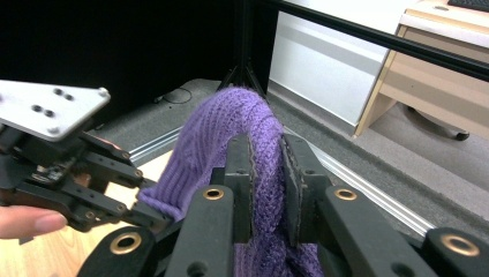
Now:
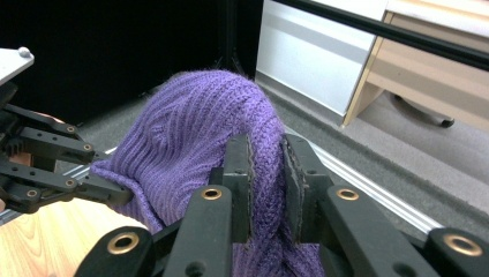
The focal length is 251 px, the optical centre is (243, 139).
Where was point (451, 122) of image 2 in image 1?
[466, 136]
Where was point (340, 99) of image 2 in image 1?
[352, 110]
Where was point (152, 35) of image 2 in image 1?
[171, 43]
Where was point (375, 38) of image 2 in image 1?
[388, 51]
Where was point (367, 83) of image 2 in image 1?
[380, 94]
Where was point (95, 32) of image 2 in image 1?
[118, 41]
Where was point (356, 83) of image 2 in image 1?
[369, 94]
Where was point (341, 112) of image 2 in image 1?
[353, 122]
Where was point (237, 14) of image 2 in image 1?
[252, 25]
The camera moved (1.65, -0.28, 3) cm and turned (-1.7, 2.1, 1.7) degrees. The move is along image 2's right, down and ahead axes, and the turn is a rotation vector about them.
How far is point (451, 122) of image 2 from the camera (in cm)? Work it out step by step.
Match in image 1: (466, 136)
Lens distortion: small
Without the rotation = (466, 136) rotated by (1.7, -2.1, -1.7) degrees = (450, 122)
Shift in x = 450 - 451 = -1 px, too small to triangulate
Depth ~ 150.1 cm
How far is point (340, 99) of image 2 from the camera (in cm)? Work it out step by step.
Match in image 1: (352, 110)
Lens distortion: small
Without the rotation = (352, 110) rotated by (1.7, -2.1, -1.7) degrees = (341, 100)
Shift in x = 341 - 340 = 1 px, too small to triangulate
Depth ~ 144.0 cm
